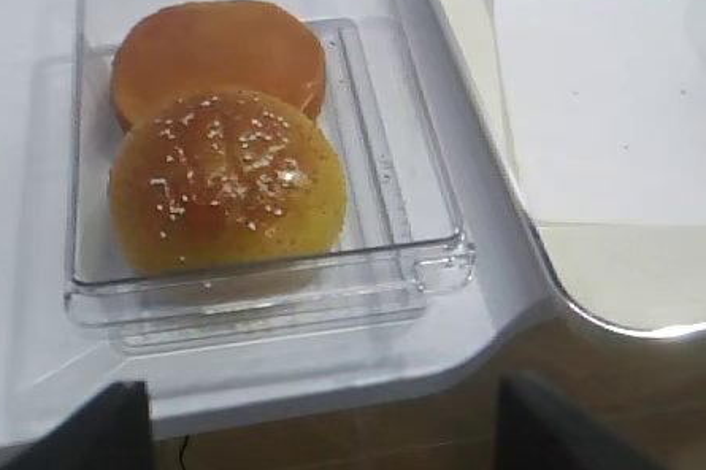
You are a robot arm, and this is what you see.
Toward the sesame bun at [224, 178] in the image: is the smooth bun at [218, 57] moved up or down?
down
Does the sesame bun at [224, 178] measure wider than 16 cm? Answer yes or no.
no
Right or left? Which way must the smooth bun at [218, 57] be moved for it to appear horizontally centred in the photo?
right
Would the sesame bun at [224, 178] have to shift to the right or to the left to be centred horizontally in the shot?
right
